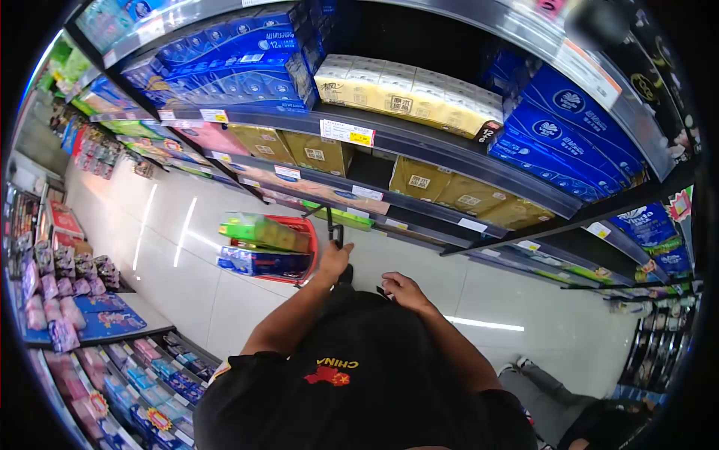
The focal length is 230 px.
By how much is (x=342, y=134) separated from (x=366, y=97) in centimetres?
8.1

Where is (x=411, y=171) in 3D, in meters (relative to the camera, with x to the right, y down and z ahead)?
(0.129, -0.120, 0.530)

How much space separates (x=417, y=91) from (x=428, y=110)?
0.04 metres

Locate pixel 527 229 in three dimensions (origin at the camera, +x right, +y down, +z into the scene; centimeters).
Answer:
(51.9, 2.3, 56.8)

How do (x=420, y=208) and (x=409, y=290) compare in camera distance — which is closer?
(x=409, y=290)

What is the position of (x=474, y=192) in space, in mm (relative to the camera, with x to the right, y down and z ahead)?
(288, -75, 518)

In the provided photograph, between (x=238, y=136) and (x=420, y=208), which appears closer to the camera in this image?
(x=238, y=136)

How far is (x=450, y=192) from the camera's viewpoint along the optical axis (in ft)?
1.87

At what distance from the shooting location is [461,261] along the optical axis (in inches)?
52.09

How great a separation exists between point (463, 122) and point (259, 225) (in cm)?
75.6

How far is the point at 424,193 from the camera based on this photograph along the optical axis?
23.98 inches

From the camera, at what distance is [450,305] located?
66.75 inches

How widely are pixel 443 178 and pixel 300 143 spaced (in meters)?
0.36

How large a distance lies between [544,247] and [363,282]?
68.23 inches

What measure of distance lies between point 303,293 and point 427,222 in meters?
0.68

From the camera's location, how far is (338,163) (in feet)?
2.01

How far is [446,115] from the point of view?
327mm

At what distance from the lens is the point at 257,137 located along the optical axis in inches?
21.32

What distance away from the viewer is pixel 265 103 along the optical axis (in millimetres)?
367

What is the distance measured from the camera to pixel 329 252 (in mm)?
557
